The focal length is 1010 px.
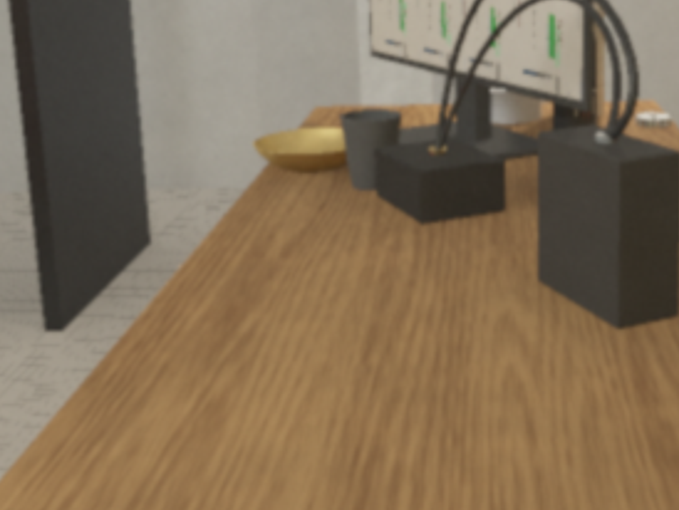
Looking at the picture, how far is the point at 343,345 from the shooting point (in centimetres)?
77.1

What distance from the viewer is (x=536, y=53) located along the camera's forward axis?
46.04 inches

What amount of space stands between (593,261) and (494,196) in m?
0.289

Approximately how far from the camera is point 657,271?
2.514ft

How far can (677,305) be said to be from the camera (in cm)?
78.2

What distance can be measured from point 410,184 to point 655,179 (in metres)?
0.352

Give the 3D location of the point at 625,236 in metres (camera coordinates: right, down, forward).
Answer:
(0.213, -0.014, 0.747)

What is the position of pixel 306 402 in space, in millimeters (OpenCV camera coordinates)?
(-21, 96, 688)

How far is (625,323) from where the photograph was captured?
769 mm

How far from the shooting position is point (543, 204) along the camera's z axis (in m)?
0.841

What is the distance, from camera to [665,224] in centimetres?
75.6

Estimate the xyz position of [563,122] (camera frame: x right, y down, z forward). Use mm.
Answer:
(302, -178, 1339)

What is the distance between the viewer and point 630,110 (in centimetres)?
75.4

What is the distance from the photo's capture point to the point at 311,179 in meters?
1.242
